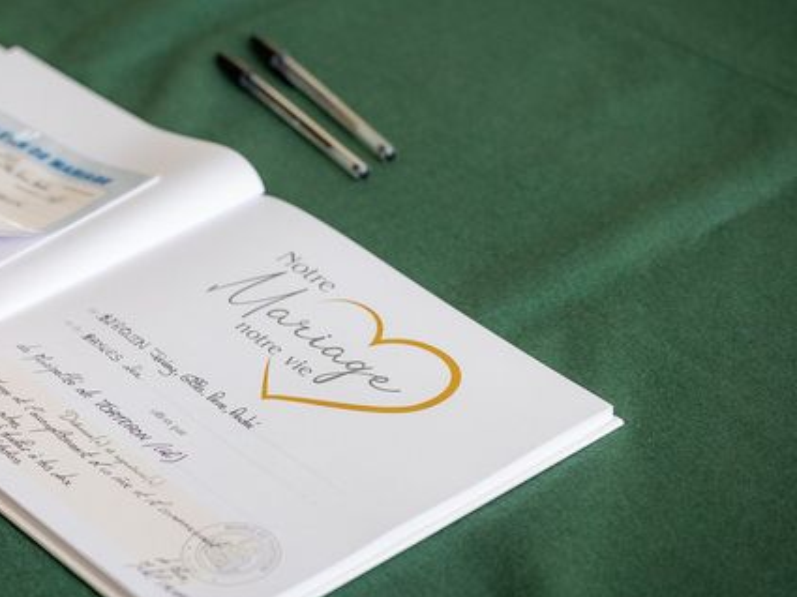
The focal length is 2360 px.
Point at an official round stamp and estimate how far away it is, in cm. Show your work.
Position in the image: (231, 554)
Edges: (180, 556), (280, 551)
Size in pixels = √((280 - 180)² + (556 - 551)²) = 100 px
True size ≈ 4.4 cm
Depth = focal length · true size / size in pixels = 2360 · 4.4 / 100 = 103.8 cm
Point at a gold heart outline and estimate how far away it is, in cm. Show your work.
Position in the image: (374, 344)
Edges: (259, 389), (458, 365)
Size in pixels = √((458 - 259)² + (389 - 365)²) = 200 px
True size ≈ 9.6 cm
Depth = focal length · true size / size in pixels = 2360 · 9.6 / 200 = 113.3 cm
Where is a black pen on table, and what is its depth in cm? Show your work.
Position in the image: (291, 115)
Edges: (218, 55), (366, 175)
Size in pixels = √((366 - 218)² + (175 - 55)²) = 191 px
True size ≈ 10.9 cm
Depth = focal length · true size / size in pixels = 2360 · 10.9 / 191 = 134.7 cm
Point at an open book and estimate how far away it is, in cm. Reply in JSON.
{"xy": [190, 361], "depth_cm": 114.1}
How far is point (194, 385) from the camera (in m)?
1.126
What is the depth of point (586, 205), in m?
1.273
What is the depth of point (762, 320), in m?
1.180
